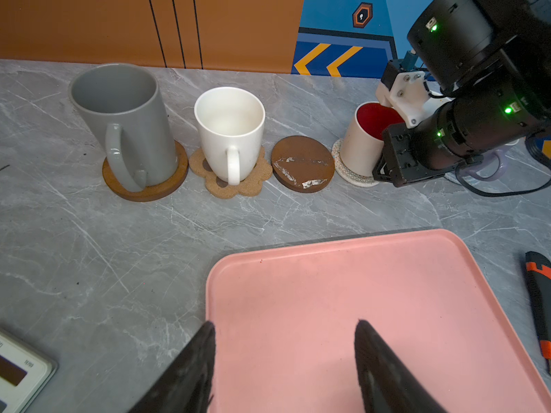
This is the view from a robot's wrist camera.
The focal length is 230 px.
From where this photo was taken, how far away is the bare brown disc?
It's 38.1 cm away.

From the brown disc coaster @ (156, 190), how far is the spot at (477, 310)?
About 46.4 cm, straight-line.

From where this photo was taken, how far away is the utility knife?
It's roughly 30.4 cm from the lens.

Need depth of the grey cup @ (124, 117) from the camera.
It's about 23.2 cm away.

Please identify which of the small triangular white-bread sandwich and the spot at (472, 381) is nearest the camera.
I'd need a view that shows the small triangular white-bread sandwich, and this one doesn't.

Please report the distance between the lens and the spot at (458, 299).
It's 31.0 cm away.

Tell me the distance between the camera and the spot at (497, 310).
Maybe 30.2 cm.

